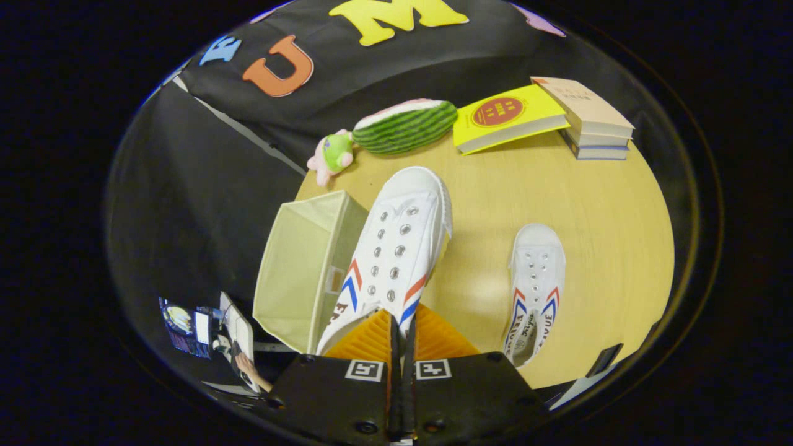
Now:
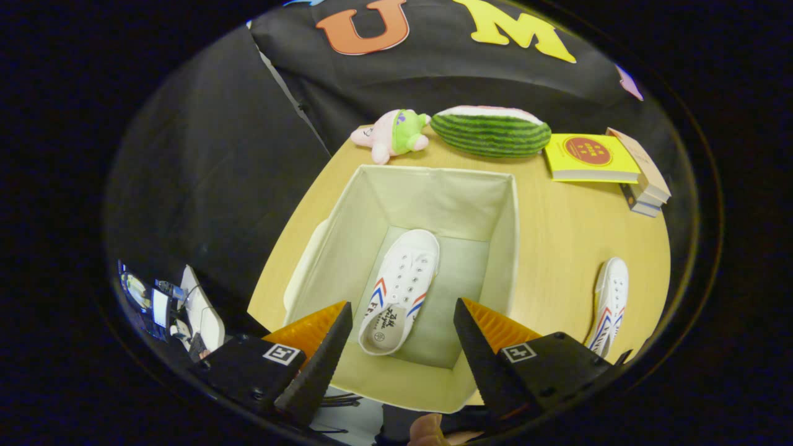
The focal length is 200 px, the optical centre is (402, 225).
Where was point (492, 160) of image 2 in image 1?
[406, 154]
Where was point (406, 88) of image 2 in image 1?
[338, 109]
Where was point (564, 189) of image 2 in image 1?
[475, 160]
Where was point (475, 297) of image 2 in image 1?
hidden
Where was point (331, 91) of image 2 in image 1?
[286, 129]
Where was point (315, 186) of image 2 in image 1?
hidden
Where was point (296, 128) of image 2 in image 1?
[274, 163]
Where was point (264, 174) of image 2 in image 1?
[261, 207]
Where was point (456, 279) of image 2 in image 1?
hidden
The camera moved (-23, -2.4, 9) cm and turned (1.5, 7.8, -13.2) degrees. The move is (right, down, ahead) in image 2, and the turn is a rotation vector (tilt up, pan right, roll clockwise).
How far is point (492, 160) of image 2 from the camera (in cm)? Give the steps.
Same point in image 1: (406, 154)
Lens distortion: too large to triangulate
Depth by eye ≈ 43.9 cm
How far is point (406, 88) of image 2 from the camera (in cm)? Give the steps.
Same point in image 1: (338, 109)
Lens distortion: too large to triangulate
Depth by eye ≈ 51.4 cm
